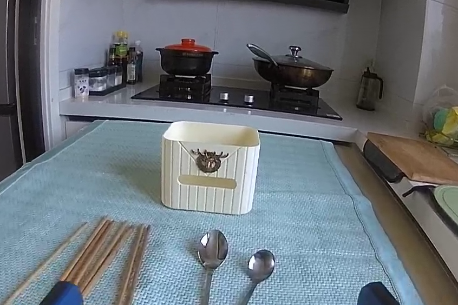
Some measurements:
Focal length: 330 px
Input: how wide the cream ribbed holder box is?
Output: 0.157 m
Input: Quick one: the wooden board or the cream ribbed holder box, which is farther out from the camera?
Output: the wooden board
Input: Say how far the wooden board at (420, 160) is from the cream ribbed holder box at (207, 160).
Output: 0.524 m
